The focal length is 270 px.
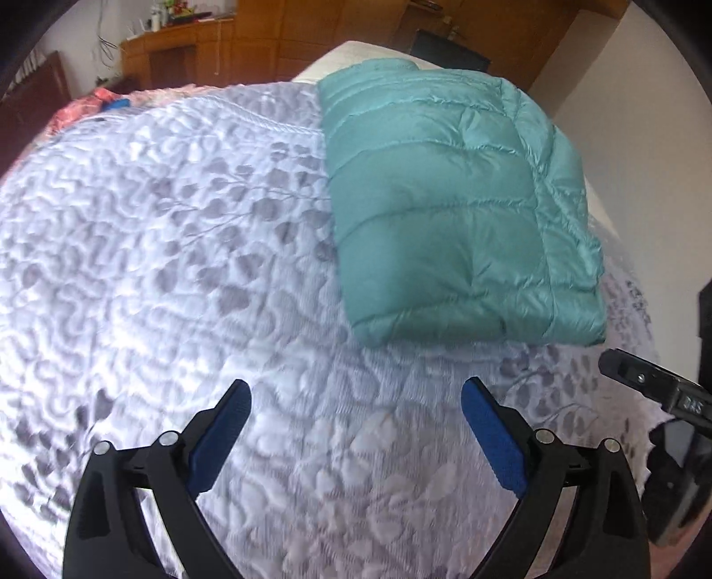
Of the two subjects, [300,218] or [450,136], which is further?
[300,218]

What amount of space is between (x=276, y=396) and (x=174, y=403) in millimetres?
65

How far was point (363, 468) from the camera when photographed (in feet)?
0.461

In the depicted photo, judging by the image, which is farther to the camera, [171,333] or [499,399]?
[499,399]

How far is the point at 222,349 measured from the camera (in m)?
0.151

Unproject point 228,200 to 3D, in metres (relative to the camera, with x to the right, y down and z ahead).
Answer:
(-0.105, -0.082, 0.200)

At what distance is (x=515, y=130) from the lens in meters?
0.156

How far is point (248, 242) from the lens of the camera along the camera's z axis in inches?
7.37

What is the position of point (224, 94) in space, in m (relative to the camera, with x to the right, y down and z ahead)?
(-0.152, -0.237, 0.223)

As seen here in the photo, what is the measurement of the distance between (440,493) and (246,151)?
0.334 m

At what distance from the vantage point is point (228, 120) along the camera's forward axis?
0.230 m

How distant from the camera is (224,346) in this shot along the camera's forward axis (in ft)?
0.498

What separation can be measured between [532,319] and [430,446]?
0.103 metres

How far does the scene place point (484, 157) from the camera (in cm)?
14.3

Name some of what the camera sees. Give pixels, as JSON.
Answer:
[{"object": "red patterned cloth", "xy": [89, 106]}, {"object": "teal quilted puffer jacket", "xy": [450, 200]}]

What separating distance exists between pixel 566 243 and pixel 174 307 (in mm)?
260

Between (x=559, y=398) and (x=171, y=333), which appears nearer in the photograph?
(x=171, y=333)

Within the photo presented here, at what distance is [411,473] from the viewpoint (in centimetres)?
14.5
